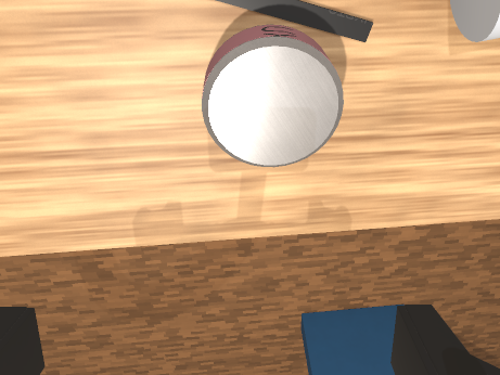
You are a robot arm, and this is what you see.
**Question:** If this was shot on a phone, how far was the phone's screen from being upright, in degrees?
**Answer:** around 54 deg

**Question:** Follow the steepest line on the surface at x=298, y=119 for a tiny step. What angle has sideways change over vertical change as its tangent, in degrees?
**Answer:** around 90 deg

